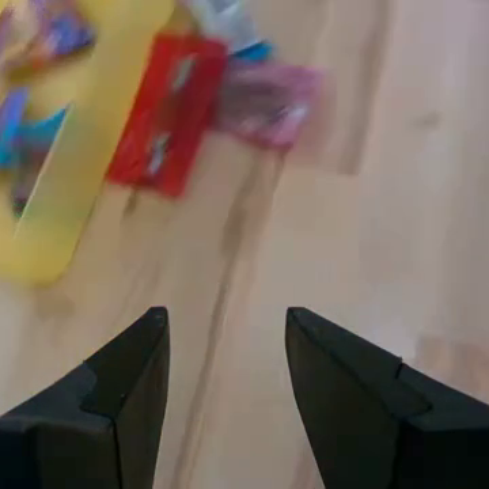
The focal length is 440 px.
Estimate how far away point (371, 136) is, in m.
0.256
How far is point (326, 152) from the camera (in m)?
0.258
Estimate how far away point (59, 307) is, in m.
0.260
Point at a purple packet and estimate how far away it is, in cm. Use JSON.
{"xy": [44, 31], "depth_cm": 31.5}
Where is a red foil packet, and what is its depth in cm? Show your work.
Position in the image: (174, 106)
Edge pixels: (146, 185), (199, 37)
Span in pixels = sqrt((199 - 146)^2 + (185 - 37)^2) = 157 px
Real span ≈ 10.4 cm
Depth = focal length * real span / span in pixels = 440 * 10.4 / 157 = 29.1 cm
